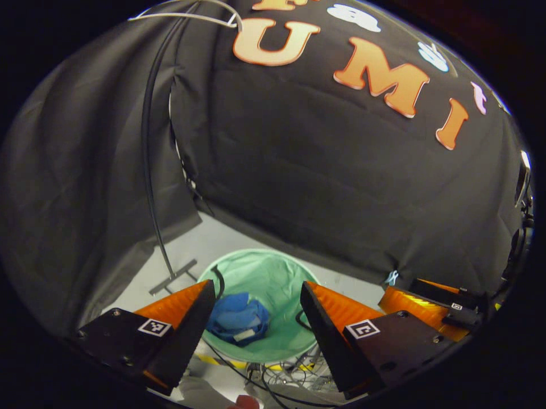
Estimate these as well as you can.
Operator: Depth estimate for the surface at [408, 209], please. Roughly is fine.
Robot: Relative to the camera, the surface at [408, 209] sits at a depth of 30 inches.
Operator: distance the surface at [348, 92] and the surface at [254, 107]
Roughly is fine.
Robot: The direct distance between the surface at [348, 92] and the surface at [254, 107] works out to 15 inches.
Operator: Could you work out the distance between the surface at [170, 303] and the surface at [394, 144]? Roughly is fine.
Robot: The distance separating the surface at [170, 303] and the surface at [394, 144] is roughly 34 inches.
